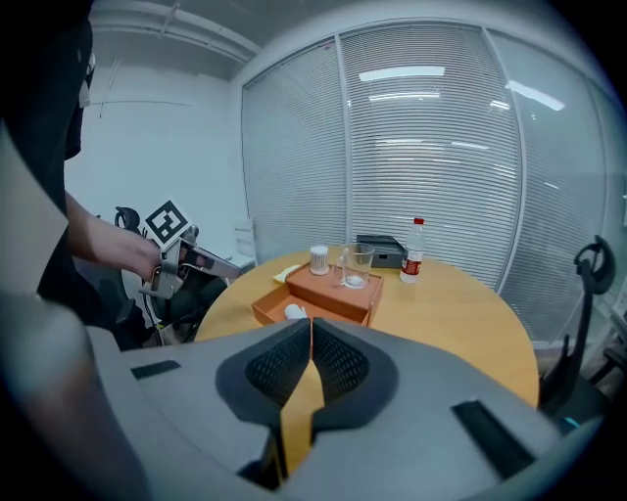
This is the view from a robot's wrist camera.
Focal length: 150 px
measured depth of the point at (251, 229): 147.3 cm
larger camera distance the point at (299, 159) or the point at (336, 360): the point at (299, 159)
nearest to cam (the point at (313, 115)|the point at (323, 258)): the point at (323, 258)
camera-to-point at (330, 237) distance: 109.8 cm
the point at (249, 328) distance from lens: 31.6 cm
